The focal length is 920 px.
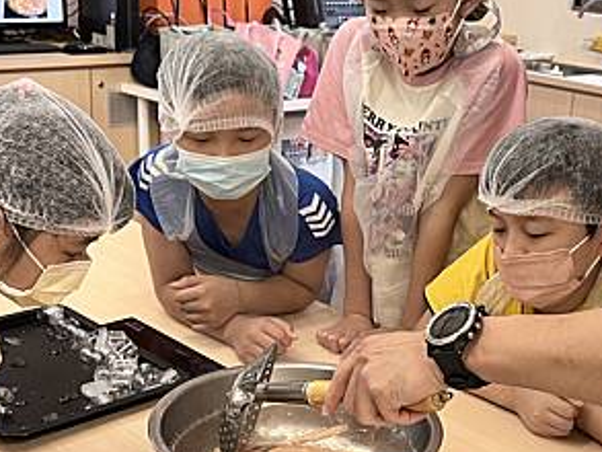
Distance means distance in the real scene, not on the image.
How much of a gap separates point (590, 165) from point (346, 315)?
595mm

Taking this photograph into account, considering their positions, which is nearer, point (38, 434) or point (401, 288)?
point (38, 434)

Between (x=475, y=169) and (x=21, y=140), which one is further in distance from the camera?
(x=475, y=169)

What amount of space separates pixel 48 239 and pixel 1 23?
3.39 metres

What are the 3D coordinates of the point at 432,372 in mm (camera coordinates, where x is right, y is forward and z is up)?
(139, 959, -155)

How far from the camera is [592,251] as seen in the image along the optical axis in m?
1.42

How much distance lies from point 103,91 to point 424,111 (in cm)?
272

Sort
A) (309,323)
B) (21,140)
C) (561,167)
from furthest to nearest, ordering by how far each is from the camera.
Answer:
(309,323)
(561,167)
(21,140)

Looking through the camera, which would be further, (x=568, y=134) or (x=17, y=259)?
(x=568, y=134)

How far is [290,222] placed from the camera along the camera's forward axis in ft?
5.78

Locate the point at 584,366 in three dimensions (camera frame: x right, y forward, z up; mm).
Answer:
(256, 811, -127)

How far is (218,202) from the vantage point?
1.72m

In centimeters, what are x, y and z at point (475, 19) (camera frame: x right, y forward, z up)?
(34, 181, 40)

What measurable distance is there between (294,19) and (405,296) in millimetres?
3029

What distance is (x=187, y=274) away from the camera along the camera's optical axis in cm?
175

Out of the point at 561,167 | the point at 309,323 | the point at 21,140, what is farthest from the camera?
the point at 309,323

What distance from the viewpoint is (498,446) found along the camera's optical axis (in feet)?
4.15

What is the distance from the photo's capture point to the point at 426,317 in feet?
5.66

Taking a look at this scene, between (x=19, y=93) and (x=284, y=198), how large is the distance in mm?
653

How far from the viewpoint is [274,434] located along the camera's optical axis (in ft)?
4.17

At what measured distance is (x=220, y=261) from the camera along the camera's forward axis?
1791mm

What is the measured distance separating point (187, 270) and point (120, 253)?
0.30m

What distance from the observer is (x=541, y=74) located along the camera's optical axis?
4.88m
